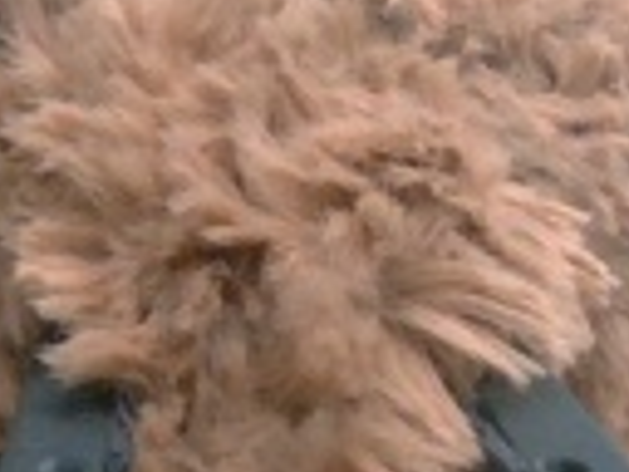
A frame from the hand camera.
> From where the camera is, is the brown plush toy at (248, 208) the more distant one compared to point (587, 36)? Yes or no?
No.
> From where the camera is, is point (439, 27) the more distant one compared to point (341, 390)? Yes or no?
Yes.
> the depth at point (484, 90)?
0.105 meters or so.
